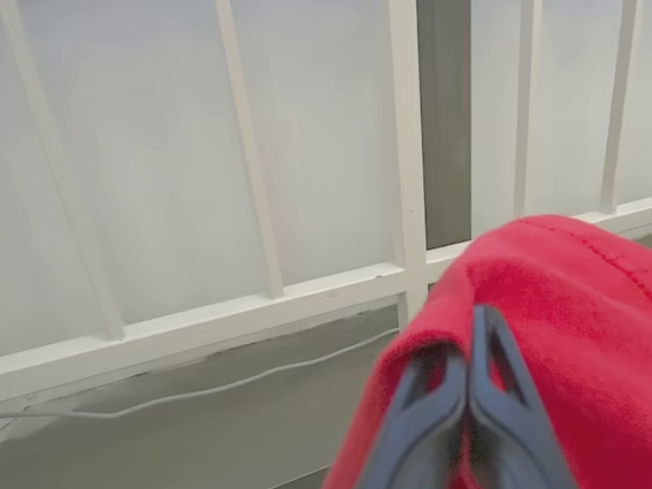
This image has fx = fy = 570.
How far is the surface at column 114, row 468 beyond the surface at column 584, row 238 as seen from the camera (cm)? Round it. Spell it out.
sixty-seven centimetres
The surface at column 332, row 238 closer than 200 centimetres to the lens?
yes
the surface at column 127, row 218 further than 200 centimetres from cam
no
What depth would a depth sensor at the camera report for the surface at column 201, row 196 (cm)? Round it. Spell it out.
ninety-six centimetres
Which is farther from the spot the photo was taken from, the surface at column 587, row 185 or the surface at column 41, row 478?
the surface at column 587, row 185
